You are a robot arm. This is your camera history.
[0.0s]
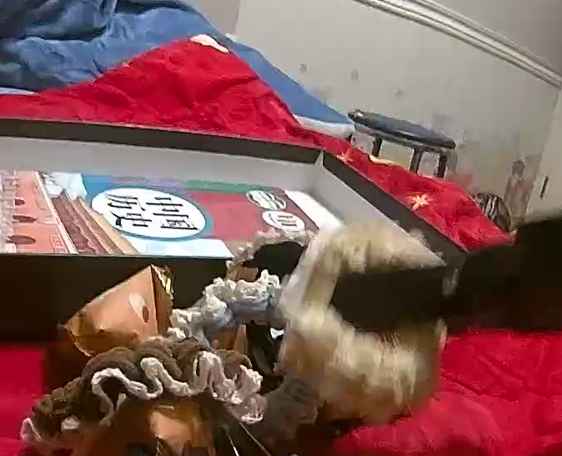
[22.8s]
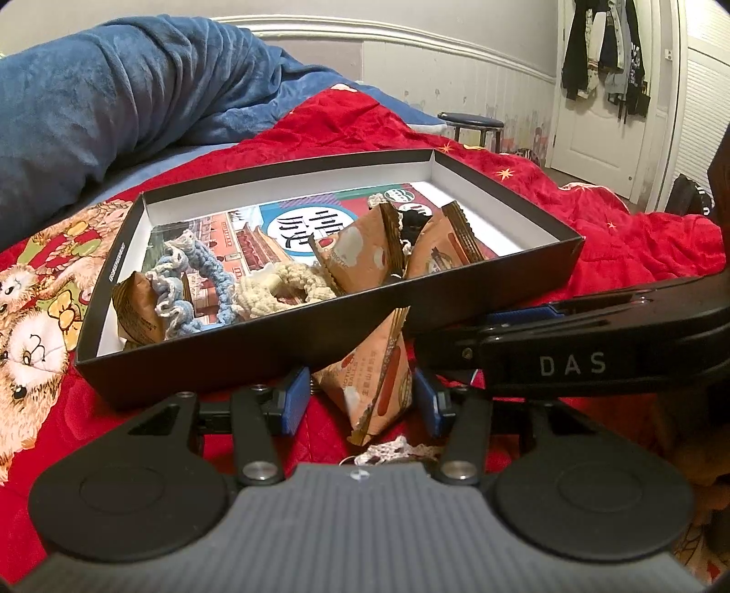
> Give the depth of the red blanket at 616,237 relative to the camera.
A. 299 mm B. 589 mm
A.
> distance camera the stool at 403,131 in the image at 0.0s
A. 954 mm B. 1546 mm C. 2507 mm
B.
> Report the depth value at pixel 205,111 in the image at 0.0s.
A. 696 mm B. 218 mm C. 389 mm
A.
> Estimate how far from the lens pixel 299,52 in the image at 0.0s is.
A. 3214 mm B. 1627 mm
B.
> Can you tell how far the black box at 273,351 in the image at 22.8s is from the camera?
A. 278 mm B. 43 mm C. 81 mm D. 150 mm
D.
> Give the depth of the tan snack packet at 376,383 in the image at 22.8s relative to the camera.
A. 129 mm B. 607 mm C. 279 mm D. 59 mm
A.
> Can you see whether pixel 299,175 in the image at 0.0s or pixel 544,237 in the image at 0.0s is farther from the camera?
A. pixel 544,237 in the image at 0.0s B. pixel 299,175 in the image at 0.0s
B.
